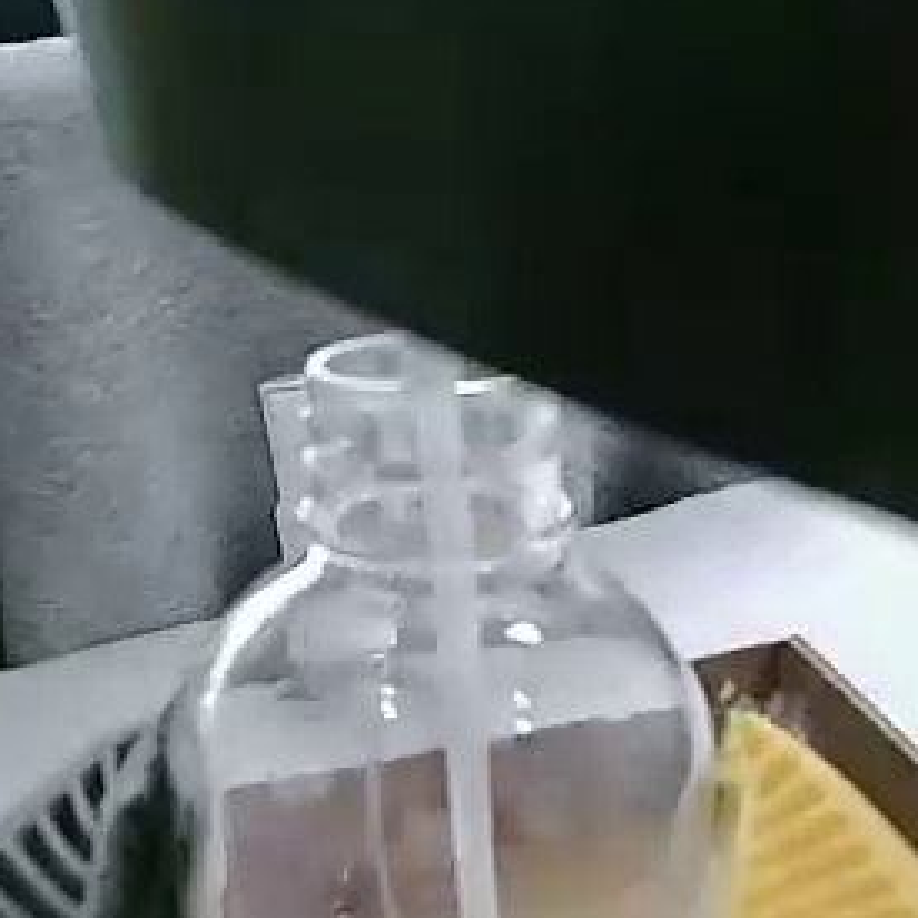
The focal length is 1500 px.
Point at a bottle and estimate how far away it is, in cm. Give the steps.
Position in the image: (442, 742)
Opposite edges: (178, 797), (712, 797)
Size in pixels = 712 - 178 = 534 px
True size ≈ 4.1 cm
Depth = focal length × true size / size in pixels = 1500 × 4.1 / 534 = 11.5 cm
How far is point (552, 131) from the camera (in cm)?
6.6
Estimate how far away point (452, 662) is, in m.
0.11
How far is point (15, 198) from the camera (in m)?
0.48
